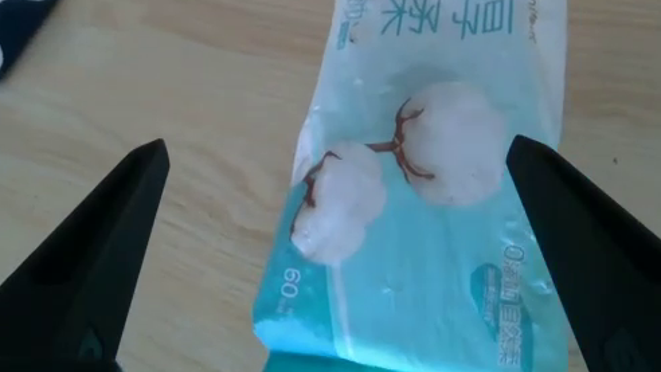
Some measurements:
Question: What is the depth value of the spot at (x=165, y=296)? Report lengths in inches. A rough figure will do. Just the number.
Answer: 10

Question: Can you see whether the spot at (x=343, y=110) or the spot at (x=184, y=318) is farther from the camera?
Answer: spot at (x=184, y=318)

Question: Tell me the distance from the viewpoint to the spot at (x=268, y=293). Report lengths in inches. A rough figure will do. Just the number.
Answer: 7

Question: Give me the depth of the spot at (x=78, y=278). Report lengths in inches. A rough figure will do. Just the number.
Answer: 3

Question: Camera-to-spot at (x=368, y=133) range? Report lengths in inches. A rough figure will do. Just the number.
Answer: 7

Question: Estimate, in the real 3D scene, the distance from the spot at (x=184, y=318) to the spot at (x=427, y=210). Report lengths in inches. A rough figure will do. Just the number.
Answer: 6

